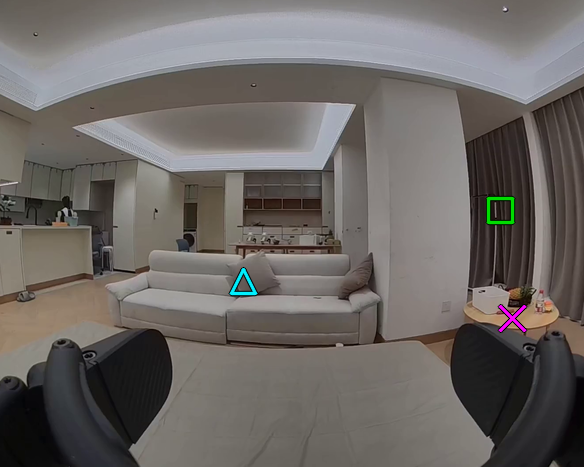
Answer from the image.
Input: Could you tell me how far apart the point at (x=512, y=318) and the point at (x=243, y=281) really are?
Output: ~7.8ft
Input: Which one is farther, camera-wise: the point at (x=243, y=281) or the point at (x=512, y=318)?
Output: The point at (x=243, y=281) lies farther out.
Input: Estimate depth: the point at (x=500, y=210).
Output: Estimated at 8.8ft.
